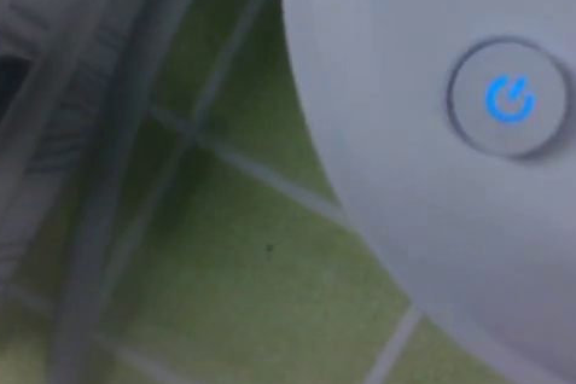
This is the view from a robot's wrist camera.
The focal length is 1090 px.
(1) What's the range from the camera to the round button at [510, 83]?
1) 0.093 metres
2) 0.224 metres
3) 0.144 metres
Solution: 3) 0.144 metres
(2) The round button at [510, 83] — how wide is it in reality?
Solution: 0.015 metres
